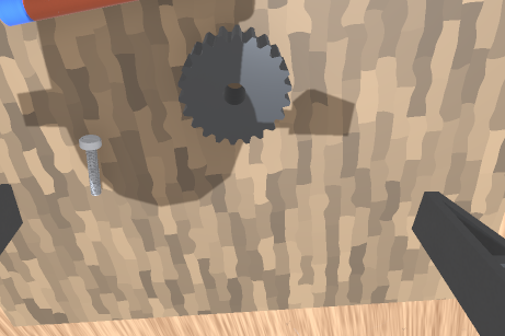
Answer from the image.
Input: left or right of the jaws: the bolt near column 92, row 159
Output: Left.
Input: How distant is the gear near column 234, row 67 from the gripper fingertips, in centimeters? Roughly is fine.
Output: 9 cm.
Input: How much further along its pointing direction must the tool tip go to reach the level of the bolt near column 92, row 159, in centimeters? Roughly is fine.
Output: 11 cm.
